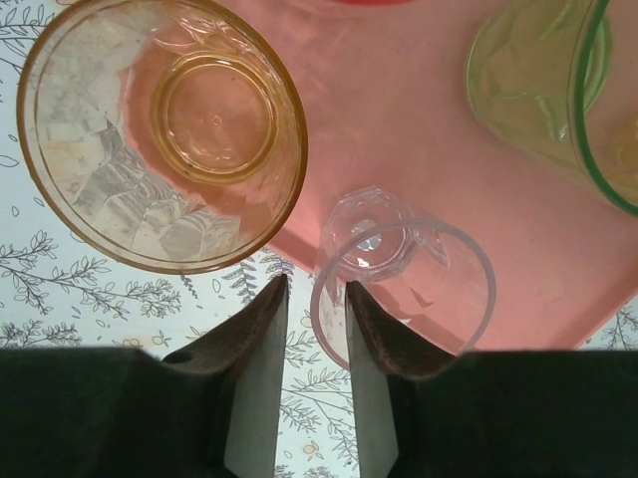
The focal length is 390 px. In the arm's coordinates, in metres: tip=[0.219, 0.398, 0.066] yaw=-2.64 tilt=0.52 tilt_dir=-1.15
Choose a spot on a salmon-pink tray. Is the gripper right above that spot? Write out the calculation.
Salmon-pink tray: at (377, 75)
Where the gripper would land: (313, 239)
Gap right in the picture ≈ 0.028 m
Gap up in the picture ≈ 0.077 m
Picture right, in the arm's axes = (cos(yaw), sin(yaw)) = (cos(-2.64), sin(-2.64)) = (-0.877, -0.481)
Picture up, in the arm's axes = (-sin(yaw), cos(yaw)) = (0.481, -0.877)
Move = gap right × picture right + gap up × picture up = 0.028 × (-0.877, -0.481) + 0.077 × (0.481, -0.877) = (0.012, -0.081) m
Target = tip + move = (0.219, 0.398) + (0.012, -0.081) = (0.231, 0.317) m
Length of the move = √(0.012² + (-0.081)²) = 0.082 m
Lined up (within 0.02 m)? 0.082 ≥ 0.02, so no
